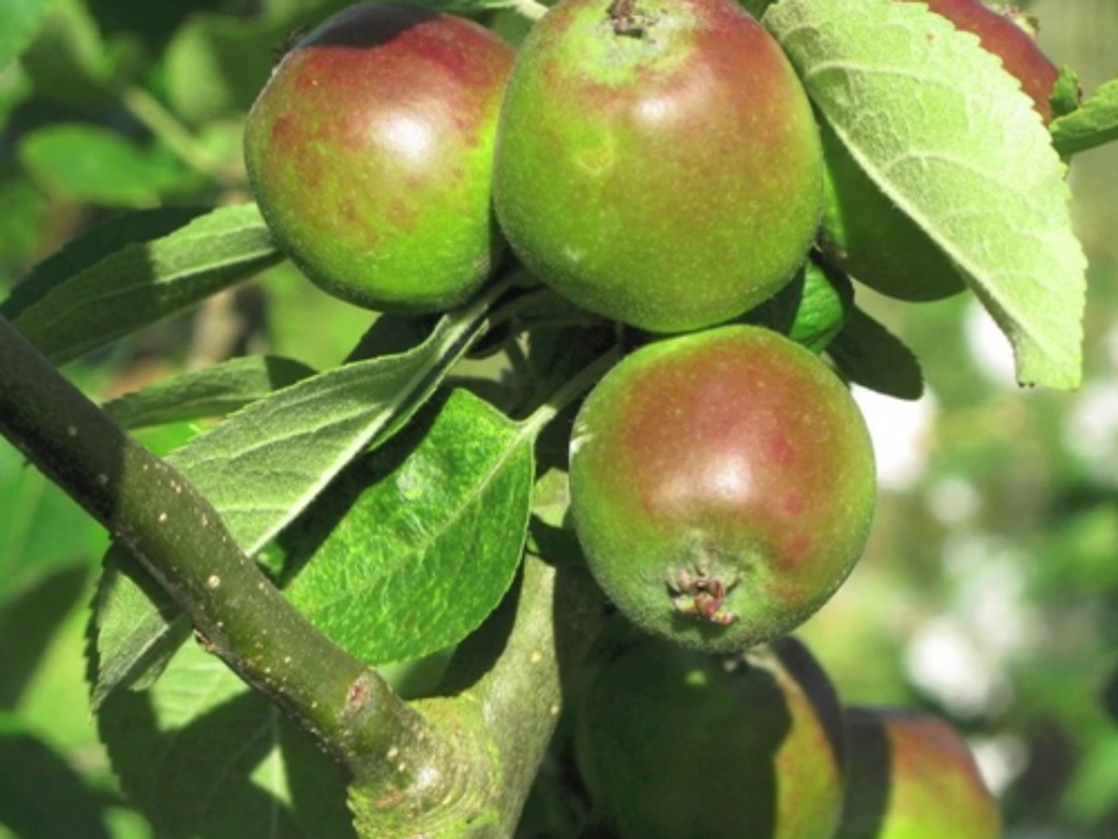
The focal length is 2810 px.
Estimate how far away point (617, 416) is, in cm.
39.5
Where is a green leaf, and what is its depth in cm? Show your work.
Location: (271, 478)
Edge pixels: (92, 674), (489, 295)
Apparent span = sqrt((489 - 92)^2 + (674 - 295)^2) = 549 px
Physical span ≈ 7.9 cm
Distance = focal length * physical span / apparent span = 2810 * 7.9 / 549 = 40.4 cm
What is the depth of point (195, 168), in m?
0.752
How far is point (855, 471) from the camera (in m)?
0.394
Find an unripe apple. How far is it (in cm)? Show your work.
Location: (721, 487)
Edge pixels: (708, 650), (735, 326)
Apparent span = sqrt((735 - 708)^2 + (650 - 326)^2) = 325 px
Physical span ≈ 4.5 cm
Distance = focal length * physical span / apparent span = 2810 * 4.5 / 325 = 38.9 cm
